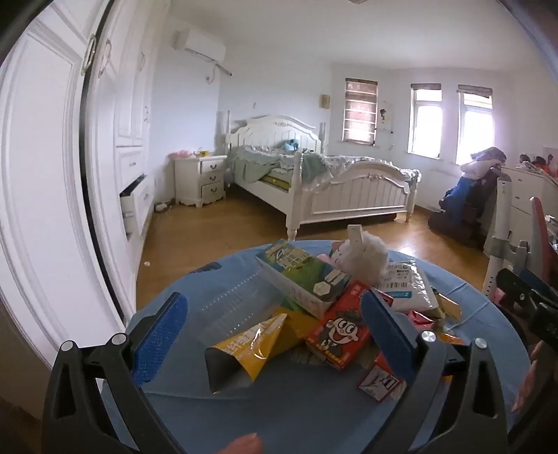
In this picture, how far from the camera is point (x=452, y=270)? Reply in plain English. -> Roughly 1.43 metres from the viewpoint.
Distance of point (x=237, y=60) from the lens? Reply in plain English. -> Somewhere near 2.64 metres.
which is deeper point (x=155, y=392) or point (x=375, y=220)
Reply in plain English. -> Point (x=375, y=220), I'd say.
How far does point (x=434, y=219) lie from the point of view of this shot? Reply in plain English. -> About 2.28 metres from the camera.
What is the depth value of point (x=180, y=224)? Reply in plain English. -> It's roughly 2.31 metres from the lens.
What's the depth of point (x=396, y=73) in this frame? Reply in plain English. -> Depth: 2.78 metres.
